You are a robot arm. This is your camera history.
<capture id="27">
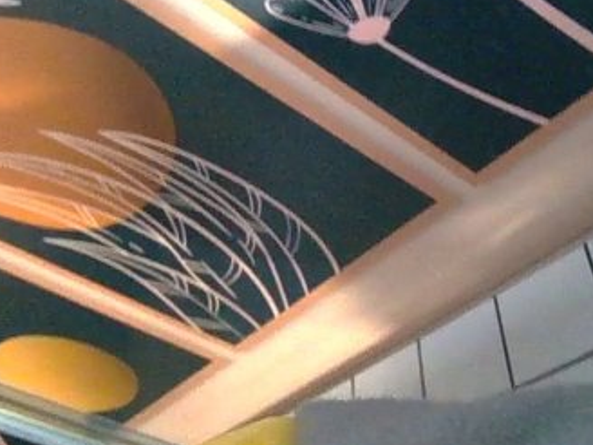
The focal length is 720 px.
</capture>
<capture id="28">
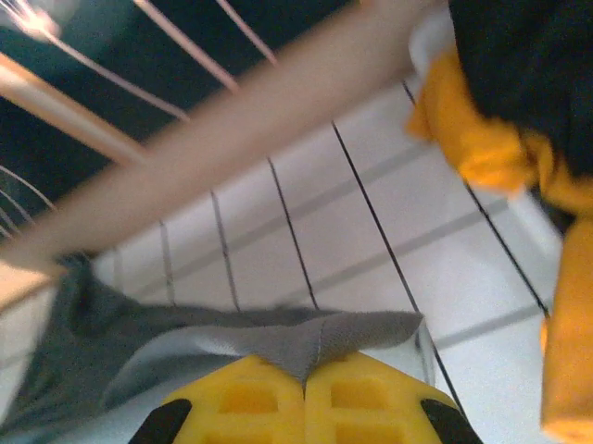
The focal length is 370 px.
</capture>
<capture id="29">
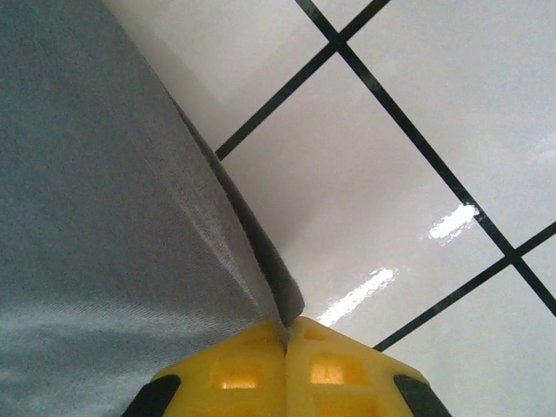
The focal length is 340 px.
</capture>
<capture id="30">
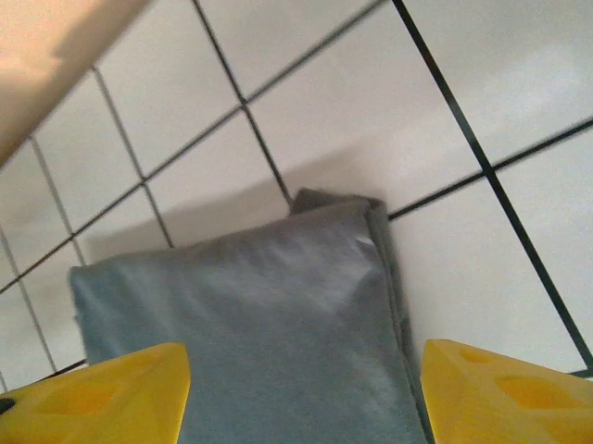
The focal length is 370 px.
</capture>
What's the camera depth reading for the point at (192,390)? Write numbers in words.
twenty-three centimetres
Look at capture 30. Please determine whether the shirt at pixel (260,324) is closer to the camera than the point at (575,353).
no
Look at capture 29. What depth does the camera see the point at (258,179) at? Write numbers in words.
thirteen centimetres
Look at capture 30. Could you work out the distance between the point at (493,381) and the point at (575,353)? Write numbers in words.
thirteen centimetres
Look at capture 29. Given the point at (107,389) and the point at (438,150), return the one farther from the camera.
the point at (107,389)
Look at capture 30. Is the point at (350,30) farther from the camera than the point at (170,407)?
yes
